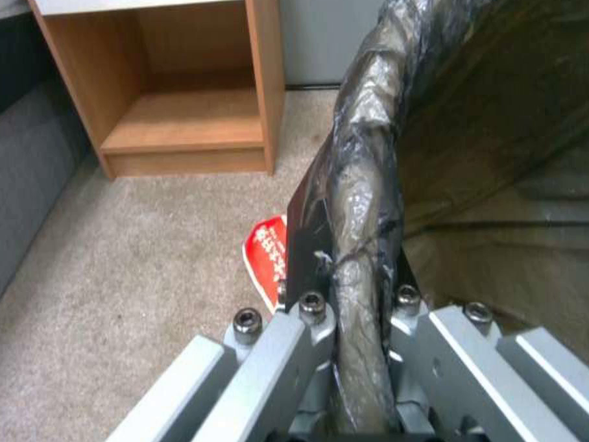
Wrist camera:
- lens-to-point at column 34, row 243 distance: 24 inches.
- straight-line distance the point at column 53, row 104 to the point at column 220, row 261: 18 inches.
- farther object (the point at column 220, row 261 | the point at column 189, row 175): The point at column 189, row 175.
